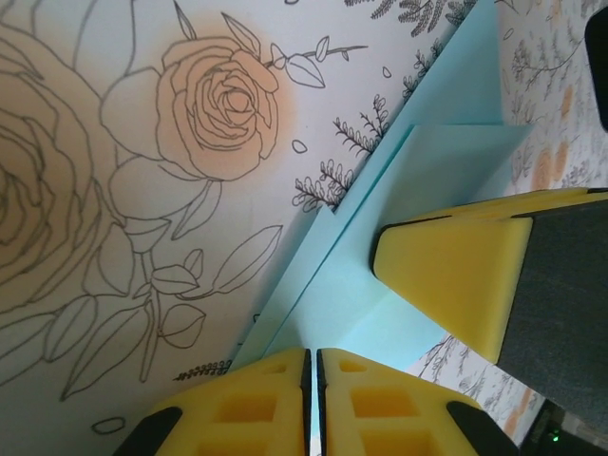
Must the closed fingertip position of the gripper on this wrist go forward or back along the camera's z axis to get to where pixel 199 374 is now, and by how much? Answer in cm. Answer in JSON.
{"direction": "back", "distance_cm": 1.7}

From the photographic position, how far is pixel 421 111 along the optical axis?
115 millimetres

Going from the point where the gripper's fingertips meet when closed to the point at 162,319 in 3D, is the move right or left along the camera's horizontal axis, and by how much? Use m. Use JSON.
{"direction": "left", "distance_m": 0.029}

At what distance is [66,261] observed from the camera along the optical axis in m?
0.06

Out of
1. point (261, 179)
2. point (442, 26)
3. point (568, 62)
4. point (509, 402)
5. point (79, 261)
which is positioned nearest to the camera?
point (79, 261)

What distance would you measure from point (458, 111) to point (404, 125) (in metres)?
0.04

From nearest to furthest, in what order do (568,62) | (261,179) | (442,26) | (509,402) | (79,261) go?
(79,261), (261,179), (442,26), (568,62), (509,402)

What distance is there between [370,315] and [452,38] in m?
0.09

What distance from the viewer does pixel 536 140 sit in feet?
0.67

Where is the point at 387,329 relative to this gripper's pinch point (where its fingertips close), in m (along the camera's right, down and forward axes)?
(0.026, 0.000, 0.033)

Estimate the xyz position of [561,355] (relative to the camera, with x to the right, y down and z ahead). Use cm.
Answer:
(5.7, 2.9, 8.2)

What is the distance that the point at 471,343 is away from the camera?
0.287ft

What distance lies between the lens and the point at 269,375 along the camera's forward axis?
0.246ft

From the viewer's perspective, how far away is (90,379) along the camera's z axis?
0.202 feet

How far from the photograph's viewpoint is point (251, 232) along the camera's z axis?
79 mm

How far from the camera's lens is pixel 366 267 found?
0.365 ft

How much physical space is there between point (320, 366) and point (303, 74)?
64 mm

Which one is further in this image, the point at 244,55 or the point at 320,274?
the point at 320,274

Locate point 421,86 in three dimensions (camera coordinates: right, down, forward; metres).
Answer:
(0.035, -0.043, 0.112)

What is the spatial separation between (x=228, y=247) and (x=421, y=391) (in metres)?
0.05

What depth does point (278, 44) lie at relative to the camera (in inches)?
2.96

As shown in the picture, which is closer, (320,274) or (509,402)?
(320,274)

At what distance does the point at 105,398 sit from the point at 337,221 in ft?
0.21

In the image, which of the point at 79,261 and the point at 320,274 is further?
the point at 320,274

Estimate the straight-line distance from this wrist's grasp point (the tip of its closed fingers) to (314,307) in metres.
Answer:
0.01

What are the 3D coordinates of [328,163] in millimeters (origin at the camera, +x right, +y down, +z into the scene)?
(5, -16, 92)
